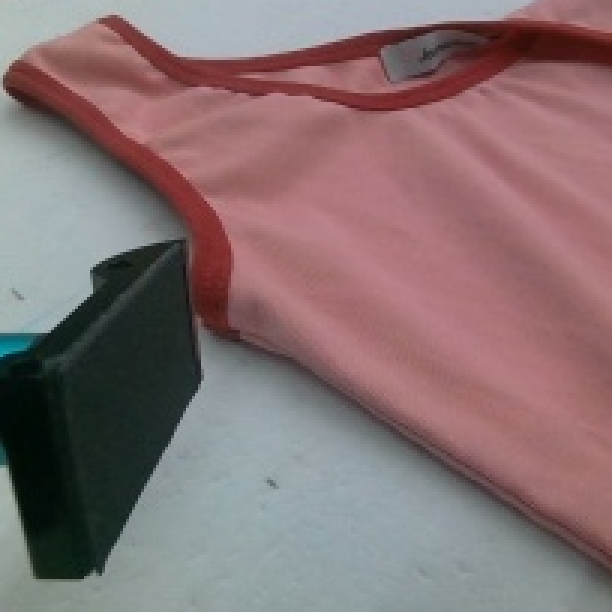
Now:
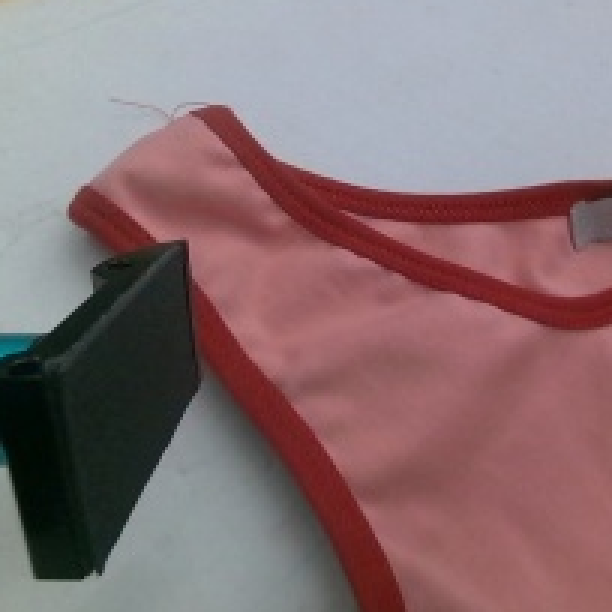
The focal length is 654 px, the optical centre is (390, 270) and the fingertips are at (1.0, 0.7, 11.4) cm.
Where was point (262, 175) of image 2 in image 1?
[143, 49]
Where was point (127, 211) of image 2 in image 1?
[44, 70]
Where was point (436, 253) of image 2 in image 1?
[272, 79]
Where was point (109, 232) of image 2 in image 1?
[32, 84]
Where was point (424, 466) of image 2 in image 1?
[254, 183]
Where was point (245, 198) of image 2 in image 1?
[129, 61]
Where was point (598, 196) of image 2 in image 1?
[400, 40]
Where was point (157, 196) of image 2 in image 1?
[65, 61]
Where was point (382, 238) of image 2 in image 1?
[233, 77]
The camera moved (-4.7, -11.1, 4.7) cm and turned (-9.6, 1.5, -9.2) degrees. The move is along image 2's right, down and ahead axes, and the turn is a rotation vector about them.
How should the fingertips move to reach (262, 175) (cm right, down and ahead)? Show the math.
Same point in image 1: (143, 49)
Lens distortion: small
With the camera's turn undone = (143, 49) rotated by (9.6, -1.5, 9.2) degrees = (154, -127)
Parallax in y = -127 - 175 = -302 px
Pixels from centre = -127 - 270 = -397 px
Depth = (focal length · move down - pixels from centre · move ahead) / parallax = (654 · (-11.1) - (-397) · 4.7) / (-302) = (-7259.4 - (-1865.9)) / (-302) = -5393.5 / (-302) = 17.9 cm
Right of the camera = (x - centre x) · depth / focal length = (262 - 390) · 17.9 / 654 = -3.5 cm
Down from the camera = (y - centre y) · depth / focal length = (175 - 270) · 17.9 / 654 = -2.6 cm
Offset = (right, down, depth) - fingertips = (-3.5, -2.6, 17.9) - (1.0, 0.7, 11.4) = (-4.5, -3.3, 6.5) cm
Would closing now pinch that exact spot? no
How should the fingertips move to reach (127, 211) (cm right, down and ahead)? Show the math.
Same point in image 1: (44, 70)
Lens distortion: small
With the camera's turn undone = (44, 70) rotated by (9.6, -1.5, 9.2) degrees = (43, -122)
Parallax in y = -122 - 211 = -333 px
Pixels from centre = -122 - 270 = -392 px
Depth = (focal length · move down - pixels from centre · move ahead) / parallax = (654 · (-11.1) - (-392) · 4.7) / (-333) = (-7259.4 - (-1842.4)) / (-333) = -5417 / (-333) = 16.3 cm
Right of the camera = (x - centre x) · depth / focal length = (127 - 390) · 16.3 / 654 = -6.6 cm
Down from the camera = (y - centre y) · depth / focal length = (211 - 270) · 16.3 / 654 = -1.5 cm
Offset = (right, down, depth) - fingertips = (-6.6, -1.5, 16.3) - (1.0, 0.7, 11.4) = (-7.6, -2.2, 4.9) cm
Would closing now pinch that exact spot? no
